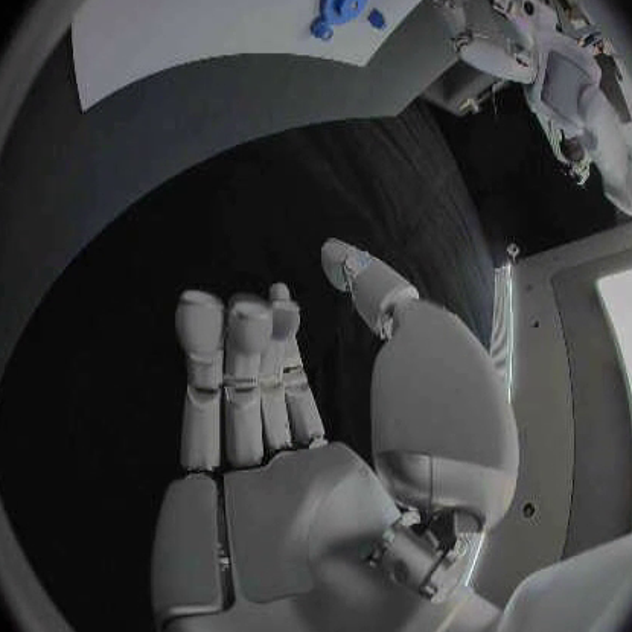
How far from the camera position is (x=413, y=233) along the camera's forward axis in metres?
1.180

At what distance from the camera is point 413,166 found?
1.362 metres

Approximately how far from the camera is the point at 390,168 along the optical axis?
3.760ft

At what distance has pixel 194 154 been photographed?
21.6 cm

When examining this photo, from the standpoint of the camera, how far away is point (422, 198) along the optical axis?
1.353m

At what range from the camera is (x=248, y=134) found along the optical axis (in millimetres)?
268

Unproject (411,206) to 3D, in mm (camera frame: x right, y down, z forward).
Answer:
(636, -599, 1226)

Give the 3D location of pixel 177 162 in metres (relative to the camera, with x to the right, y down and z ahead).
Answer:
(-0.176, -0.157, 0.202)

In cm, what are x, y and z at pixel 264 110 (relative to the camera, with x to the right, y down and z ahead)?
(-7.8, -24.0, 24.2)

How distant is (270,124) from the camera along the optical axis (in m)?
0.280

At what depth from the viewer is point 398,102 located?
505mm

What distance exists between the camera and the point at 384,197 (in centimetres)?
104.5
